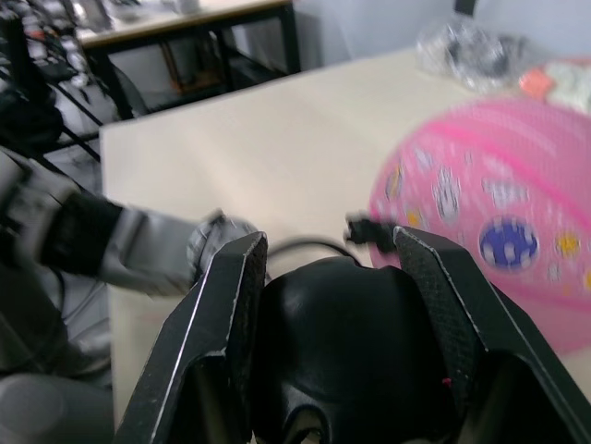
- Give me the range from the camera to the spot at (105, 18).
Options: 205 centimeters | 130 centimeters | 512 centimeters | 324 centimeters
- 130 centimeters
- So how far away from us is the spot at (563, 82) in this picture?
Options: 50 centimeters | 104 centimeters | 72 centimeters | 35 centimeters
- 50 centimeters
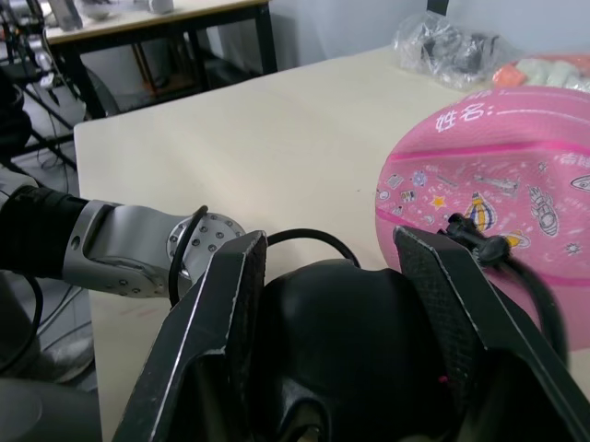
- Give me the range from the camera to the spot at (580, 263).
Options: 18 centimeters | 29 centimeters
- 18 centimeters
- So how far away from us is the spot at (461, 69) in this picture?
Options: 131 centimeters | 64 centimeters | 269 centimeters | 31 centimeters
- 64 centimeters
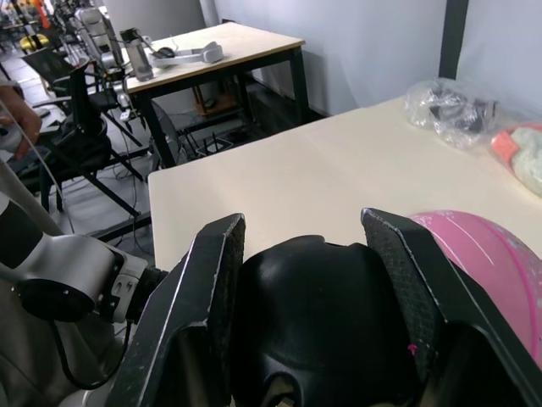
- Give me the range from the camera to the spot at (129, 262).
Options: 49 centimeters | 35 centimeters
- 35 centimeters
- So how far away from us is the spot at (418, 381) in this picture?
Options: 6 centimeters | 26 centimeters | 13 centimeters
- 6 centimeters
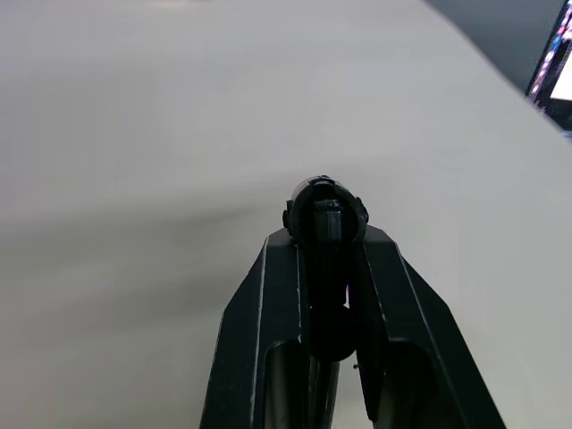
- Give me the range from the camera to the spot at (288, 301).
Options: 2 centimeters | 7 centimeters | 13 centimeters | 3 centimeters
- 7 centimeters
- So how far away from us is the spot at (349, 287) in this picture?
Options: 8 centimeters | 17 centimeters
- 8 centimeters
